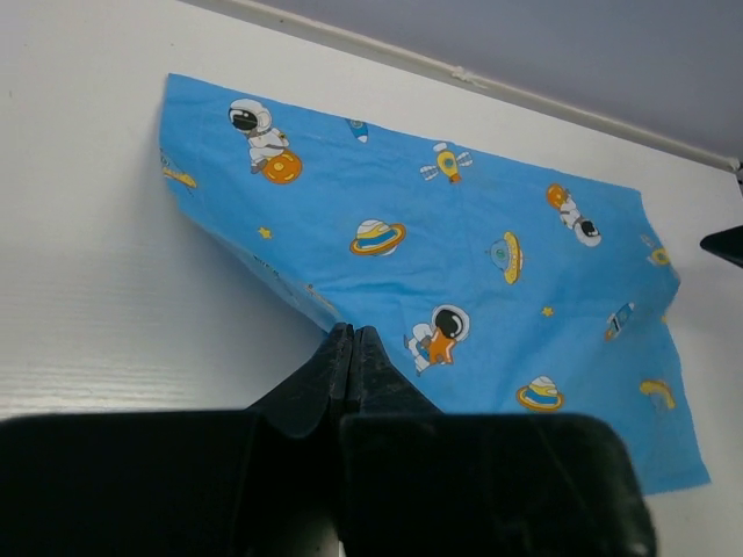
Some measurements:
The separation between the fingertips and the cloth @ (514, 283) measures 326 mm.
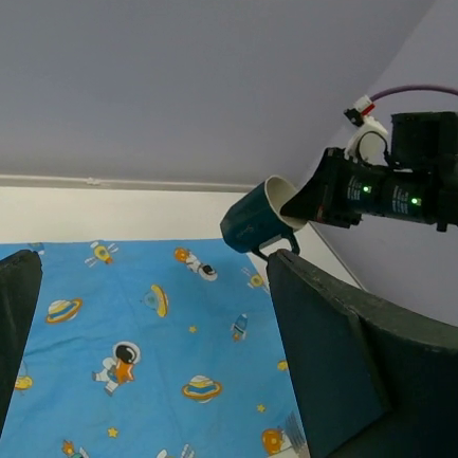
The separation between the fingertips and the mug @ (253, 224) measures 434 mm.
